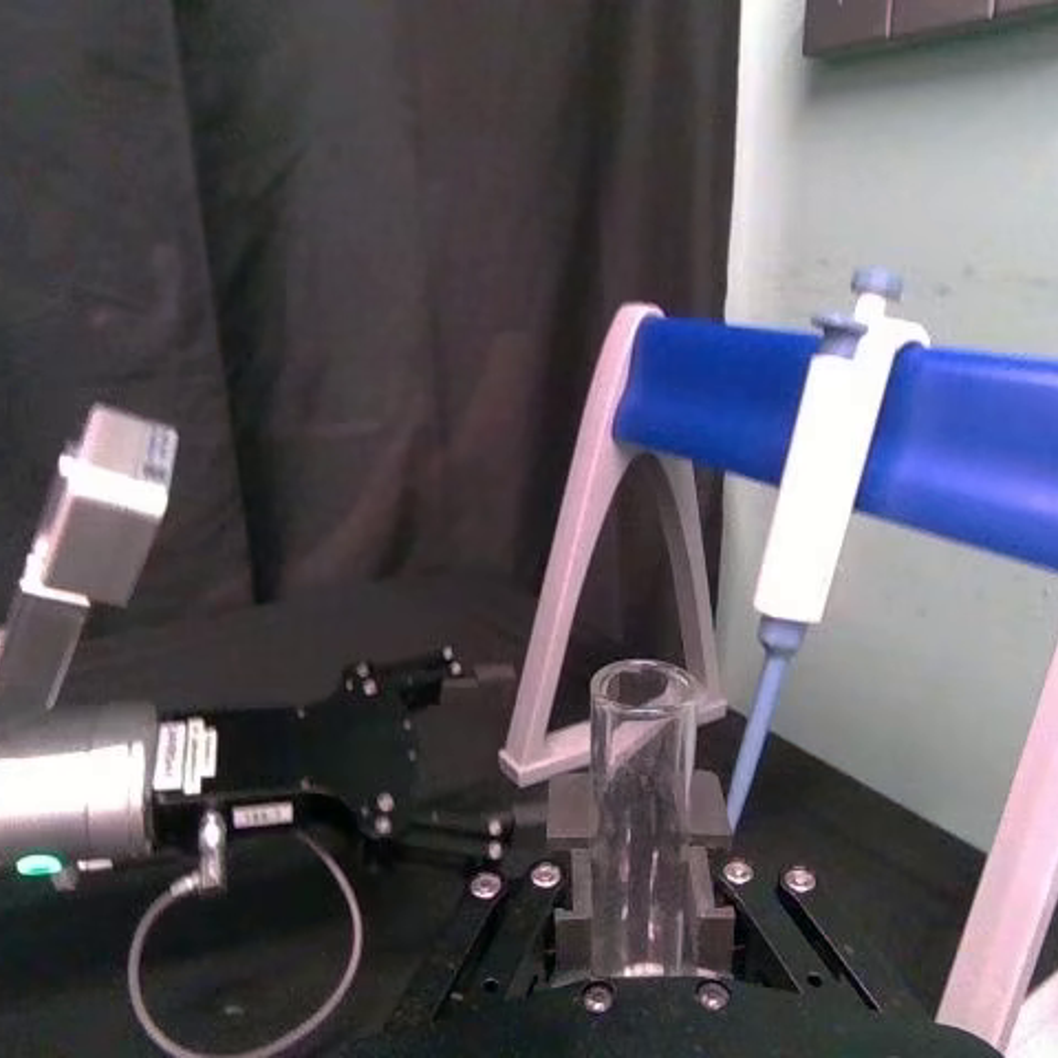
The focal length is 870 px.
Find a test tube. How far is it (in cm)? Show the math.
Pixel: (629, 739)
Opposite edges: (598, 818), (688, 818)
Apparent size = 688 − 598 = 90 px
Physical size ≈ 1.5 cm
Depth = focal length × physical size / apparent size = 870 × 1.5 / 90 = 14.5 cm
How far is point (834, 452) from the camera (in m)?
0.331
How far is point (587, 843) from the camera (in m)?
0.145
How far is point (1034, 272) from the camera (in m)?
0.673
